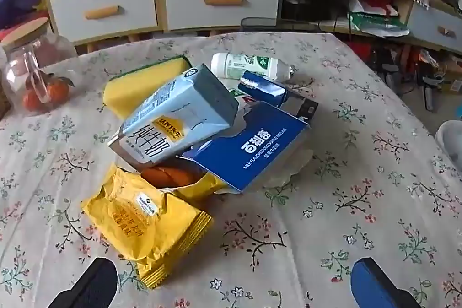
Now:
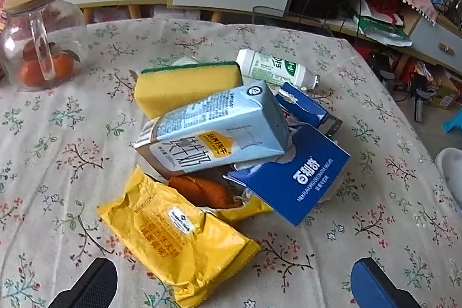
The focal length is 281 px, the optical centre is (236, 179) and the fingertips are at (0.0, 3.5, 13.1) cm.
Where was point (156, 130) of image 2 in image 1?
[122, 126]
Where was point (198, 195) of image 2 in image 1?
[166, 182]
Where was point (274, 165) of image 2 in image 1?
[223, 140]
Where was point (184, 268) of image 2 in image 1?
[145, 245]
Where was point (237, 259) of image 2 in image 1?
[190, 231]
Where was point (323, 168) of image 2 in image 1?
[274, 137]
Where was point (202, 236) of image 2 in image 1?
[165, 216]
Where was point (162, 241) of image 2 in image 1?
[129, 223]
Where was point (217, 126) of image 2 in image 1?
[163, 109]
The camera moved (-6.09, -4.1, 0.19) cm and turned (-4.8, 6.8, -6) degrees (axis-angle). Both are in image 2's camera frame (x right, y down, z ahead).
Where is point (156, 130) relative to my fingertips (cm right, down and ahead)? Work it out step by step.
Match in image 1: (122, 126)
Lens distortion: too large to triangulate
Depth ~ 22.4 cm
Right of the camera ~ -6.6 cm
Down from the camera ~ -4.0 cm
From the fingertips = (right, down, depth) - fingertips = (-6.6, -4.0, 22.4) - (0.0, 3.5, 13.1) = (-6.6, -7.5, 9.3) cm
Is that point where the fingertips would close? no
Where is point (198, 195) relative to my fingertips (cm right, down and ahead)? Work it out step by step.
Match in image 1: (166, 182)
Lens distortion: small
Corrected for the turn = (166, 182) rotated by (4.8, -6.8, 6) degrees = (130, 149)
Parallax in x = 130 - 198 = -68 px
Pixels from centre = 130 - 236 = -106 px
Depth = (focal length * move right - pixels from centre * move ahead) / parallax = (281 * (-6.09) - (-106) * 0.19) / (-68) = (-1711.29 - (-20.14)) / (-68) = -1691.15 / (-68) = 24.9 cm
Right of the camera = (x - centre x) * depth / focal length = (198 - 236) * 24.9 / 281 = -3.4 cm
Down from the camera = (y - centre y) * depth / focal length = (195 - 179) * 24.9 / 281 = 1.4 cm
From the fingertips = (right, down, depth) - fingertips = (-3.4, 1.4, 24.9) - (0.0, 3.5, 13.1) = (-3.4, -2.1, 11.8) cm
Is that point where the fingertips would close? no
